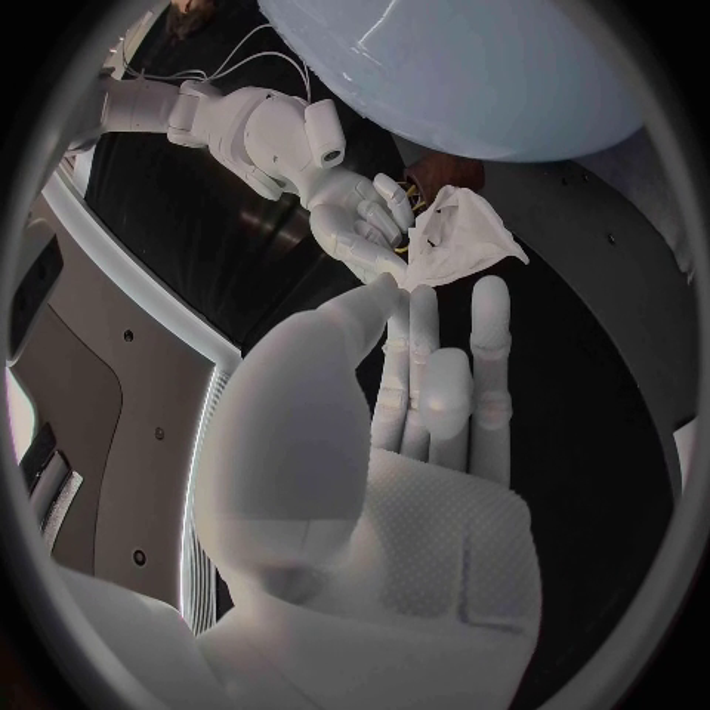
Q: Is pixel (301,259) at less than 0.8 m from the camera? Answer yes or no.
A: no
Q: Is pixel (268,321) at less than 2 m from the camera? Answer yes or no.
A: yes
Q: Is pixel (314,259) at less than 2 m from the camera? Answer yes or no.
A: yes
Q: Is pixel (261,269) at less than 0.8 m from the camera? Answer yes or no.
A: no
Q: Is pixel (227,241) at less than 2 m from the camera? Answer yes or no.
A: yes
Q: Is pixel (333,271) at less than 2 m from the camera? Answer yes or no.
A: yes
